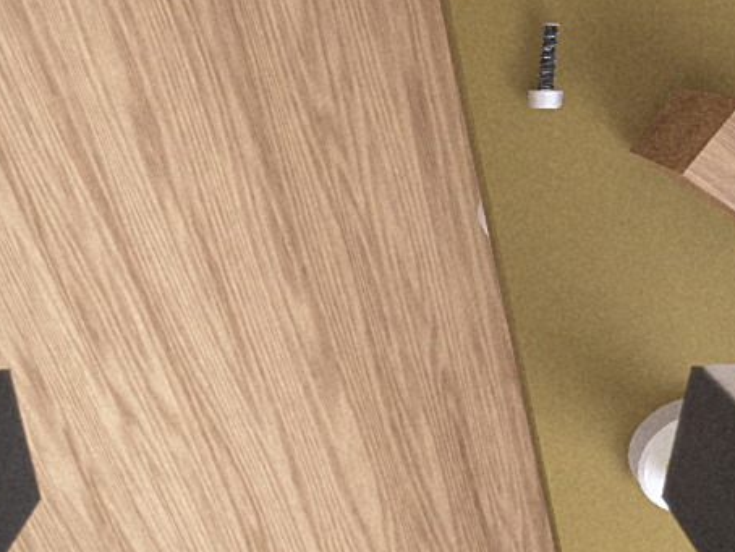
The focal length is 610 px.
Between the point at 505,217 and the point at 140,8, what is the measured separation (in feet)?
2.54

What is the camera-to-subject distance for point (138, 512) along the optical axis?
50.54 inches

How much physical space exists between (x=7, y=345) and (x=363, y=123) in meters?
0.79

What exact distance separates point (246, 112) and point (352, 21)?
219 millimetres

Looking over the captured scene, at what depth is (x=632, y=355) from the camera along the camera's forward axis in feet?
1.41

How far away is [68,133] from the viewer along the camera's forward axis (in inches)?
38.59

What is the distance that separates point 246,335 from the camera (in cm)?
112.6

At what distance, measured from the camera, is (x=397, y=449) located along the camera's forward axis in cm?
122.5

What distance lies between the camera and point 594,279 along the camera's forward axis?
16.06 inches

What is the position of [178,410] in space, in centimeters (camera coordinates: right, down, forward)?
(-37.0, 26.3, 118.8)

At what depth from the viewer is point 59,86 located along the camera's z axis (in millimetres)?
951

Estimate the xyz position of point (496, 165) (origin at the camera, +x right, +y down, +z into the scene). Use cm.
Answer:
(8.0, -6.9, 37.8)

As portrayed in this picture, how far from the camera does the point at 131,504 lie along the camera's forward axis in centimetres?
127.5

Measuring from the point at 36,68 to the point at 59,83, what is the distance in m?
0.04
